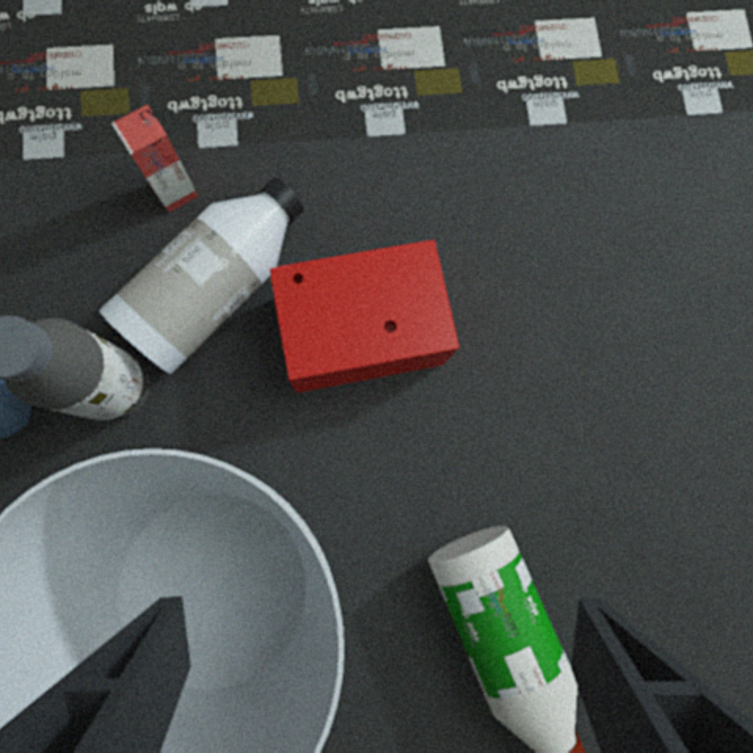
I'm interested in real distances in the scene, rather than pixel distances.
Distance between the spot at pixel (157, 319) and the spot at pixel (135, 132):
0.114 meters
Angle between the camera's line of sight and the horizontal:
80 deg
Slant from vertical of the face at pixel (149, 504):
13 deg
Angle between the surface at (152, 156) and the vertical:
0 deg
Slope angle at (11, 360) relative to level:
0 deg
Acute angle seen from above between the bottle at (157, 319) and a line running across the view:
48 deg
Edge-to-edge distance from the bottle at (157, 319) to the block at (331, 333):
0.007 meters
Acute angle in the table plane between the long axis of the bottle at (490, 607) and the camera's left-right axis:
67 deg
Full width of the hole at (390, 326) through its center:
0.008 meters
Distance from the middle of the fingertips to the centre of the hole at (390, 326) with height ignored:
0.122 meters
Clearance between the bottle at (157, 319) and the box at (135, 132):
0.031 meters
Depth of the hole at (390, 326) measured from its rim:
0.009 meters
